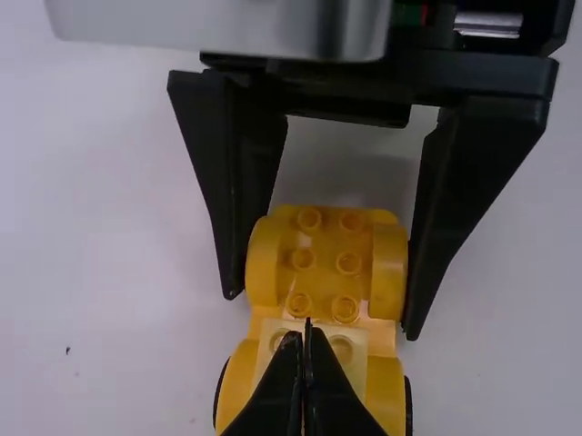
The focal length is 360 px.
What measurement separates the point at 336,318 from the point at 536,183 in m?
0.11

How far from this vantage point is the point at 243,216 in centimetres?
12.3

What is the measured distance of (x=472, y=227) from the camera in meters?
0.10

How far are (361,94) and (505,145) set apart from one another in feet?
0.14

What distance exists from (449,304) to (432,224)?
57mm

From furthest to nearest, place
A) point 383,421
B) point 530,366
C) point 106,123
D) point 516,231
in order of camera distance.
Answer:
point 106,123 → point 516,231 → point 530,366 → point 383,421

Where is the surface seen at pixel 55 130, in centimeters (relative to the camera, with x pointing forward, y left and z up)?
(20.7, 14.4, 5.4)

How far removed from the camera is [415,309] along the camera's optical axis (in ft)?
0.37

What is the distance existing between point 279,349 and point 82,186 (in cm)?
16.1

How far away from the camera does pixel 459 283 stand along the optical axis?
143 millimetres

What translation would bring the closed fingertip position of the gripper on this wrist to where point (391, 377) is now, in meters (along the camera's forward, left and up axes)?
(0.008, -0.026, -0.011)

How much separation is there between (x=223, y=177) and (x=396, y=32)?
0.06 meters

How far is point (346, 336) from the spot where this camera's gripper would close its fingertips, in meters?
0.02

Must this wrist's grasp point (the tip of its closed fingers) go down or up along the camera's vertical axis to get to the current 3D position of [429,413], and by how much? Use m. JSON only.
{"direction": "down", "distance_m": 0.034}

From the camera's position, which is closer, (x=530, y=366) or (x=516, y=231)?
(x=530, y=366)

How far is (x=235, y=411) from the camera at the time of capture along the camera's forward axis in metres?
0.10

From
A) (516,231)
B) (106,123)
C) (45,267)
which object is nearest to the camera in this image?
(516,231)

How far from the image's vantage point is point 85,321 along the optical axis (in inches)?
6.14

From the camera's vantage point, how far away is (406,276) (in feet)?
0.36

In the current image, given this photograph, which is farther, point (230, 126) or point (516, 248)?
point (516, 248)

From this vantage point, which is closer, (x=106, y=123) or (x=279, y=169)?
(x=279, y=169)

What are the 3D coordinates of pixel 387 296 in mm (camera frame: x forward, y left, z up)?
(109, -27, -23)

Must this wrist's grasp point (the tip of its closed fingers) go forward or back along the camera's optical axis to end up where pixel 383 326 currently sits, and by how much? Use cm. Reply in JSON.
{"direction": "forward", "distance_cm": 2.0}

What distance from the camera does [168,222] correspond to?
17.1 cm

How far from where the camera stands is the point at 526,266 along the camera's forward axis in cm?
14.2

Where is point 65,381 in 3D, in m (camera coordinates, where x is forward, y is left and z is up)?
(0.146, 0.097, -0.066)

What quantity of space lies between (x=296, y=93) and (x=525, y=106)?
7.5cm
